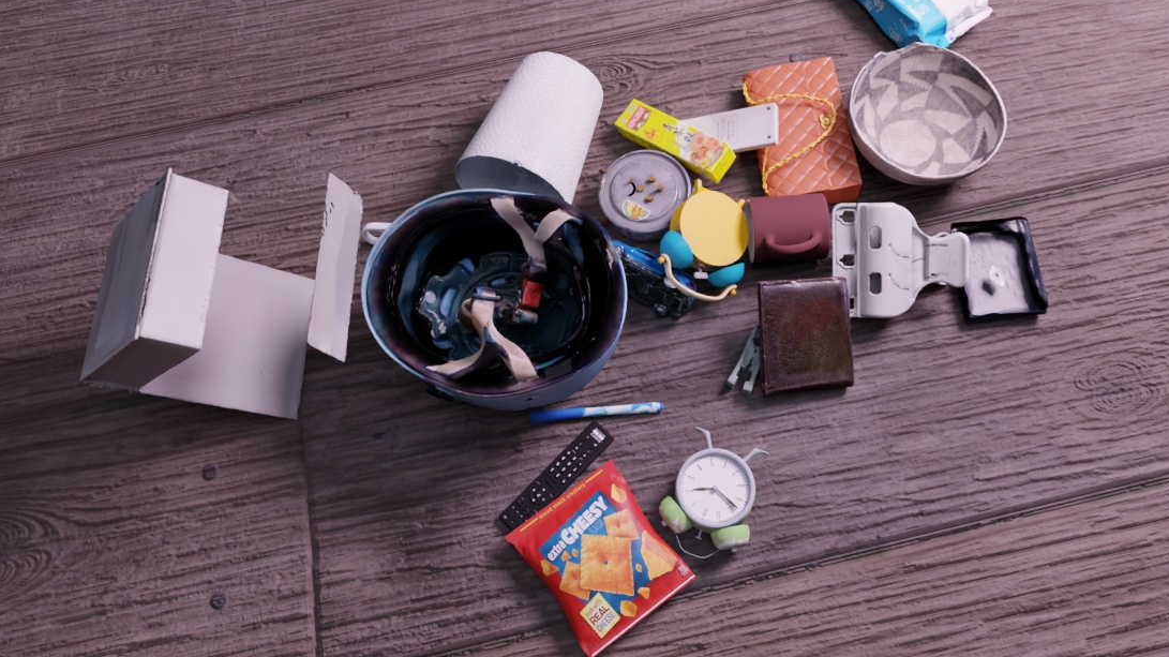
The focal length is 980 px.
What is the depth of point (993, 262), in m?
1.07
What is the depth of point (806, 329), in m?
1.02
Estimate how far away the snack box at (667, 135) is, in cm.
113.4
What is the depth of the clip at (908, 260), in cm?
106.1
